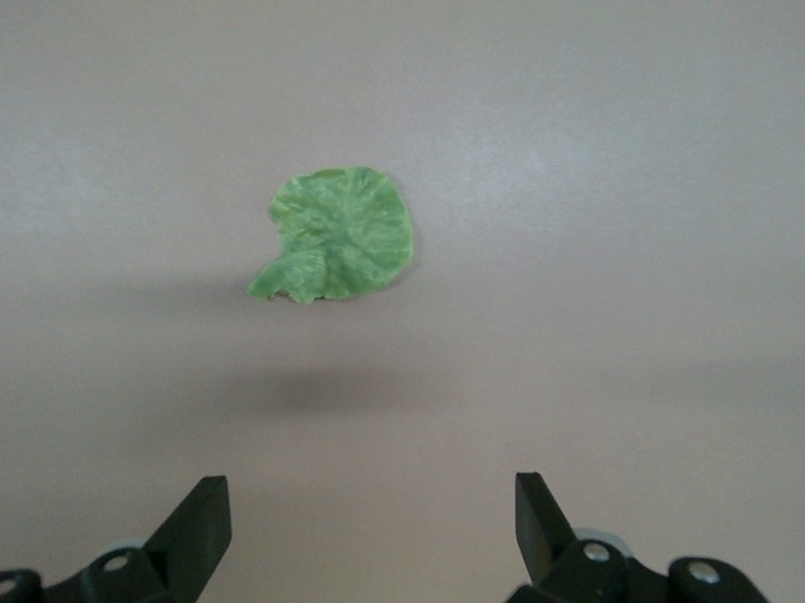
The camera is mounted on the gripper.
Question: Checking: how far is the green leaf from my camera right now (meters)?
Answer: about 0.385 m

